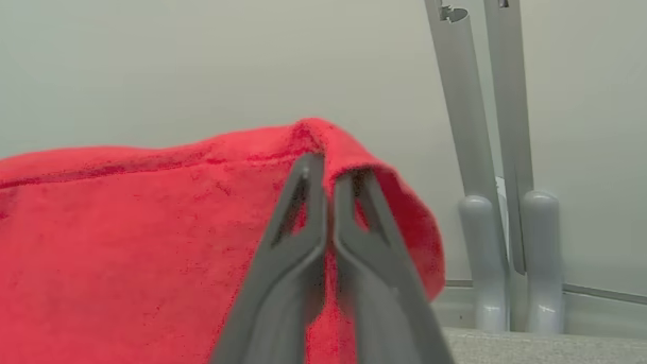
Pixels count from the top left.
Relative to the camera, is point (351, 18) nearer than point (564, 198)?
Yes
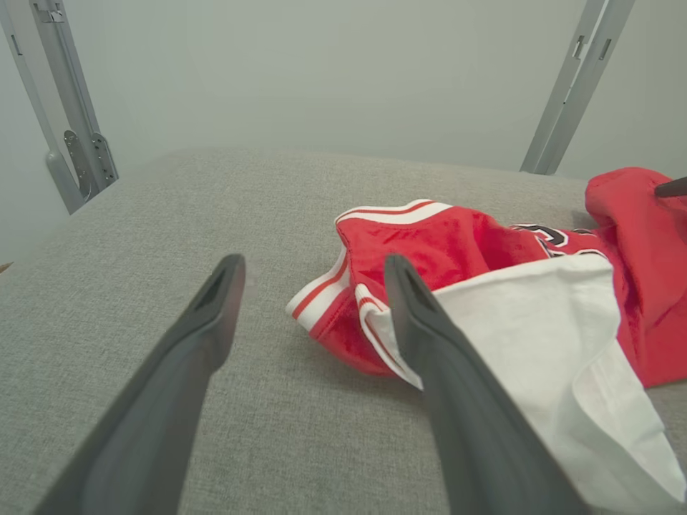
Relative to the camera, is point (72, 365) nearer than point (408, 64)?
Yes
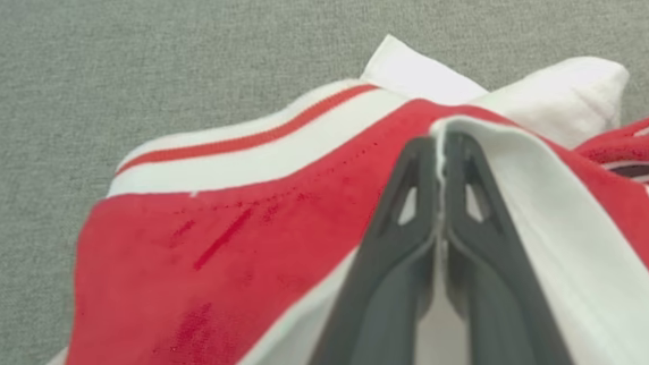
Relative to the camera, is point (590, 92) nearer than point (293, 191)?
No
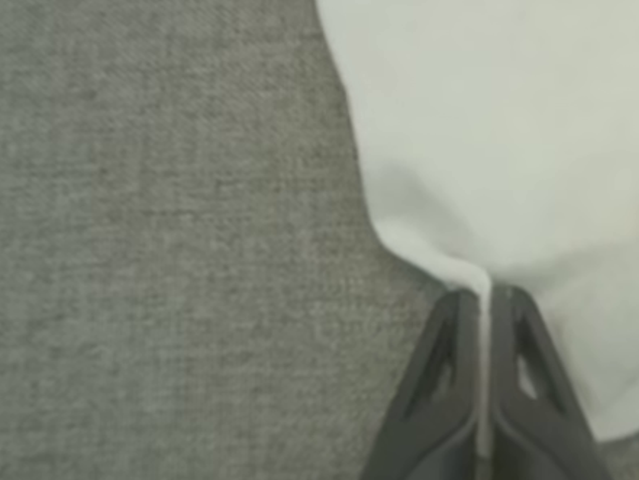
Relative to the camera, is point (409, 428) nearer than point (139, 405)?
Yes
